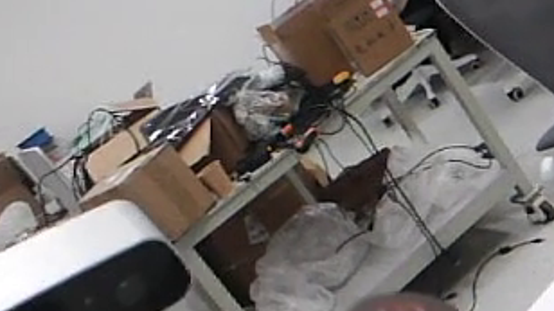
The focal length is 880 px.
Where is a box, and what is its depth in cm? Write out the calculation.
Pixel: (157, 180)
Endpoints: (120, 169), (177, 236)
Size in pixels = sqrt((177 - 120)^2 + (236 - 169)^2) = 88 px
True size: about 22.5 cm
Depth = focal length * true size / size in pixels = 880 * 22.5 / 88 = 225.0 cm
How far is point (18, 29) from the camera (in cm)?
341.5
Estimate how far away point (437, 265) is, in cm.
277.1
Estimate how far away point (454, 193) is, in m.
2.735
